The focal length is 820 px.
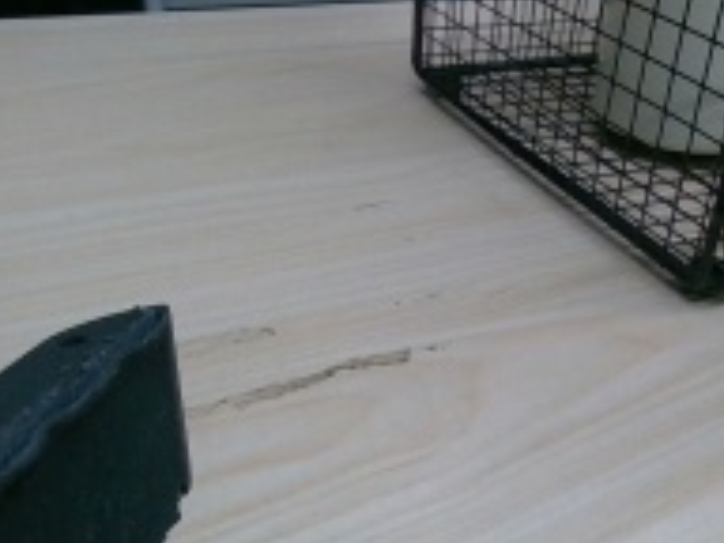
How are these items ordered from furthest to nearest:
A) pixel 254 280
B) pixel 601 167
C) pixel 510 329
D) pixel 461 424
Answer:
pixel 601 167 > pixel 254 280 > pixel 510 329 > pixel 461 424

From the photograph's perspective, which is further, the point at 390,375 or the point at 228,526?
the point at 390,375

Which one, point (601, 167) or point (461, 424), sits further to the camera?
point (601, 167)

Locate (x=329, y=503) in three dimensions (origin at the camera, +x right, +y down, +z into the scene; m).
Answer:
(-0.006, 0.050, 0.180)

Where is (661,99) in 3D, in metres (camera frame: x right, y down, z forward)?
(0.122, -0.070, 0.318)

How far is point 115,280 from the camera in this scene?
25.7 centimetres

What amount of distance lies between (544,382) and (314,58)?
268 mm

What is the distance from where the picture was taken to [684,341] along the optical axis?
8.90 inches

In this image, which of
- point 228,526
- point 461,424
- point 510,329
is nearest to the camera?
point 228,526

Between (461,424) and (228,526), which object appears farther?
(461,424)

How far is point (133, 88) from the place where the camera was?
390 mm

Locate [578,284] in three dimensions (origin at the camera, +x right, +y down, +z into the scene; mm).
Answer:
(69, 4, 253)

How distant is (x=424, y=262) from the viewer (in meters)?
0.27

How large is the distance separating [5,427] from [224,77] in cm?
35.4

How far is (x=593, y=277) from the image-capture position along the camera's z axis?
0.26 metres

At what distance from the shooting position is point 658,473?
18.3 centimetres

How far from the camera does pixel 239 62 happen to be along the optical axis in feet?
1.39

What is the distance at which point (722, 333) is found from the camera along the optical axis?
0.23m

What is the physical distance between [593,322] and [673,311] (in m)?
0.03

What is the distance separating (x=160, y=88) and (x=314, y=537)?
0.882 feet

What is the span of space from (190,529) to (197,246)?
117 mm

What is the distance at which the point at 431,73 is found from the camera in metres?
0.39

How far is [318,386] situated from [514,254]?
0.292 ft
